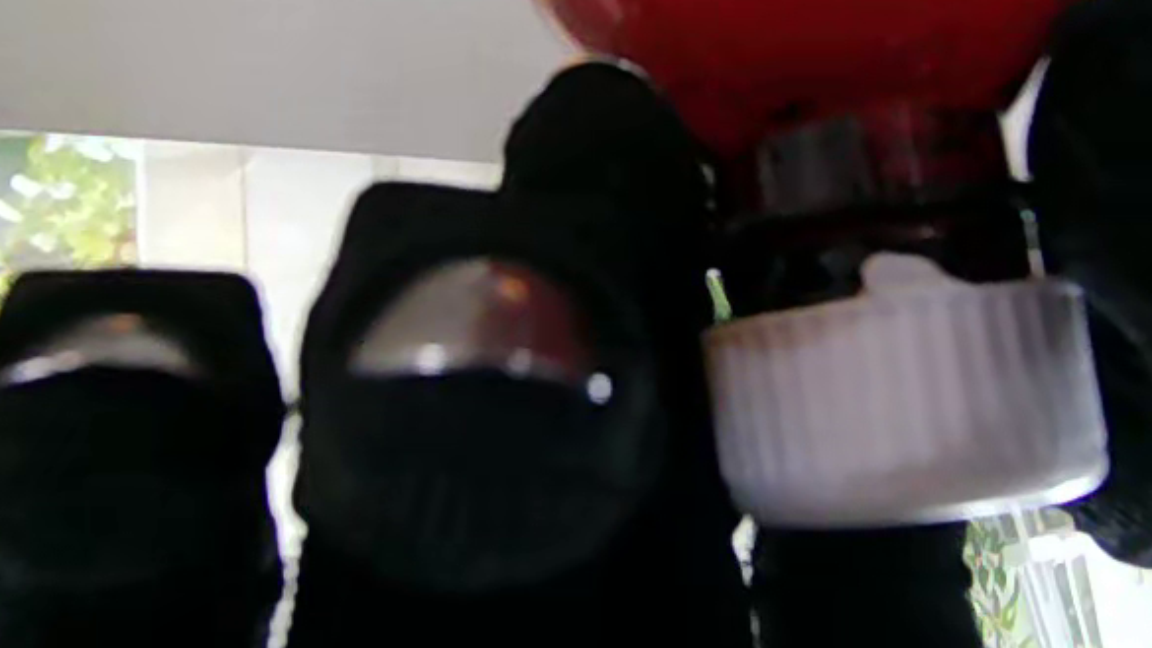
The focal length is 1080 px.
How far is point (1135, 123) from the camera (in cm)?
7.4
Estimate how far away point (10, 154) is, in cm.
42.2
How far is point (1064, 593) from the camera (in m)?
0.931
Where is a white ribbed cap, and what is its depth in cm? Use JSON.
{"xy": [900, 394], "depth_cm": 8.2}
